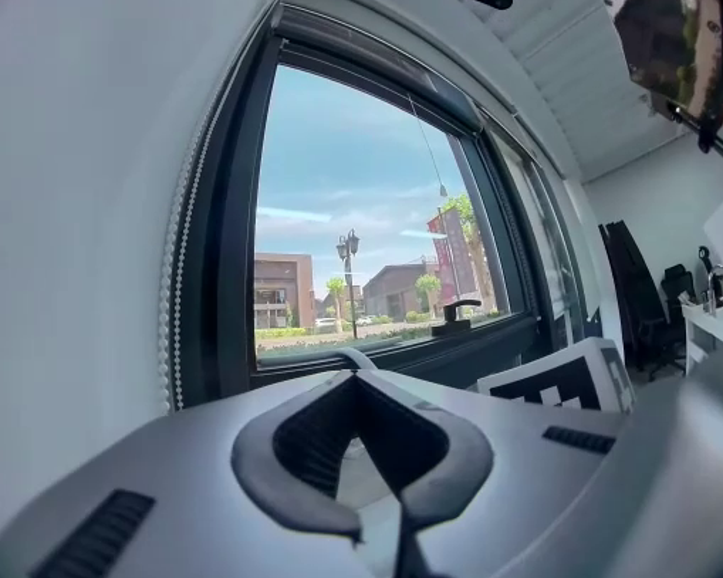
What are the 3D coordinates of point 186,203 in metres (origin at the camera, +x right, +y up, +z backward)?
(-0.163, 0.077, -0.156)

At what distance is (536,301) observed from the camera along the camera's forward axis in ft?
2.017

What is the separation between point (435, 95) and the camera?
1.819 feet

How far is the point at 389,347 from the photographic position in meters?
0.346

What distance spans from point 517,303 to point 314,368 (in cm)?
70.5

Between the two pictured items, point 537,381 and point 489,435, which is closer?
point 489,435

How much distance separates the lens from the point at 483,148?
2.278 ft

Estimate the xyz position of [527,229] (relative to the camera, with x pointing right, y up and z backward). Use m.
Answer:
(0.589, 0.198, -0.637)

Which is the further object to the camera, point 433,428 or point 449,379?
point 449,379

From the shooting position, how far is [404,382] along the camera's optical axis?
0.308 ft

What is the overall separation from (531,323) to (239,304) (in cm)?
76.8

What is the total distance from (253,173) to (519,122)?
2189 mm

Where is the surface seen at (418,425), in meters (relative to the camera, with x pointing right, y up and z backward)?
(0.020, -0.048, -0.069)

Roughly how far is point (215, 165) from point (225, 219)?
63 millimetres

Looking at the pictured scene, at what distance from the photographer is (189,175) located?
0.516 ft

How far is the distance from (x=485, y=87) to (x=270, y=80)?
160.1 centimetres

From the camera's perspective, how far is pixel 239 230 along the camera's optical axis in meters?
0.218

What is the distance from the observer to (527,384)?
0.283 feet

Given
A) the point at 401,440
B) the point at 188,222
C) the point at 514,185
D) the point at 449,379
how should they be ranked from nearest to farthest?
the point at 401,440
the point at 188,222
the point at 449,379
the point at 514,185

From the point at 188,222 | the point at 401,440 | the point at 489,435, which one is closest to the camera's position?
the point at 489,435

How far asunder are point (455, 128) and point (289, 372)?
936mm

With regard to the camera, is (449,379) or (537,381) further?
(449,379)

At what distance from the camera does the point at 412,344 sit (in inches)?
13.99
